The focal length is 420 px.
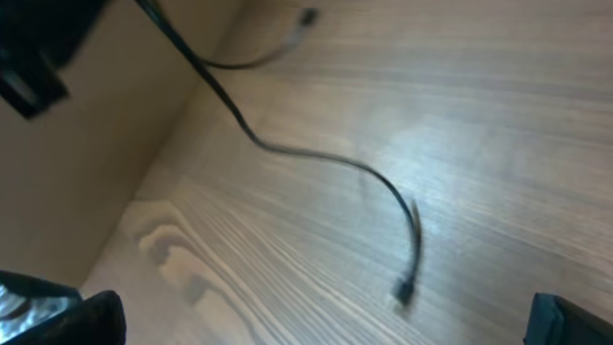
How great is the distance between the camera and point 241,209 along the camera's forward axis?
0.640 m

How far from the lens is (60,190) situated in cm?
77.6

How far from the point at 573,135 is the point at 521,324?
0.599 feet

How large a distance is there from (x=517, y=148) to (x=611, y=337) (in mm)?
385

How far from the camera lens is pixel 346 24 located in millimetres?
661

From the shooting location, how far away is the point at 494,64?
467mm

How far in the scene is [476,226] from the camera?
41.1 cm

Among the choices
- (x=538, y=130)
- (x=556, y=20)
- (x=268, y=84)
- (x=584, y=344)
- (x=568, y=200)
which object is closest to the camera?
(x=584, y=344)

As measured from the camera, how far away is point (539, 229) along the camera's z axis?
1.225ft

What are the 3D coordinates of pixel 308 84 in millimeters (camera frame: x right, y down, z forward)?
(4, -138, 658)

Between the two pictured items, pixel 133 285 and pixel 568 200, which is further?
pixel 133 285

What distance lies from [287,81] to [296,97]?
46 mm

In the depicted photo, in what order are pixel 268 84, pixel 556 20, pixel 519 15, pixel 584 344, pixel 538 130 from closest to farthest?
1. pixel 584 344
2. pixel 538 130
3. pixel 556 20
4. pixel 519 15
5. pixel 268 84

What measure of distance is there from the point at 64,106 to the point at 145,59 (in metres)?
0.161

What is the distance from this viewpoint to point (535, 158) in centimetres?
39.9

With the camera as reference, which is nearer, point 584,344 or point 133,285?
point 584,344

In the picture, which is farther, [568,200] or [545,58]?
[545,58]

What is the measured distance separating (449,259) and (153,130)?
0.641 meters

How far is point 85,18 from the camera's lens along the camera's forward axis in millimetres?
229

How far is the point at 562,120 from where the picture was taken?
1.297 feet

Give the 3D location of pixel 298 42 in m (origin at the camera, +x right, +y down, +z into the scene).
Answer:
(-0.013, -0.223, 0.721)

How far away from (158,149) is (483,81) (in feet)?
2.100

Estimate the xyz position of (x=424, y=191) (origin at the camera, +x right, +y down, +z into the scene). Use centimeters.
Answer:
(13.1, 2.1, 46.1)
